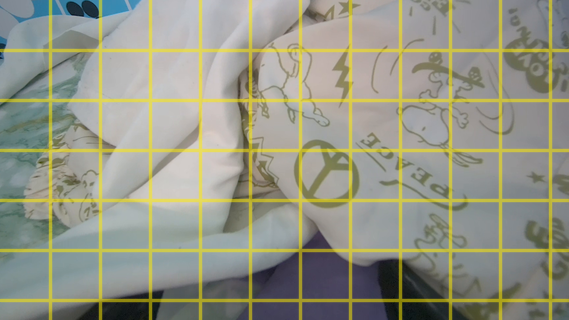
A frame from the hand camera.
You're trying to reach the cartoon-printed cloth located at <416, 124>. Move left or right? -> right
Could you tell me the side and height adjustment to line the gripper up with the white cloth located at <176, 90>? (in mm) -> 56 left / 50 up
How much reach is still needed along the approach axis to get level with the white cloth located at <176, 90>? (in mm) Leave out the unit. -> 76
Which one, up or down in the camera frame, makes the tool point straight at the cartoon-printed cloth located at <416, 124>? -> up
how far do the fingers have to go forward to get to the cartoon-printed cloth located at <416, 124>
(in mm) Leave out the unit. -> 53
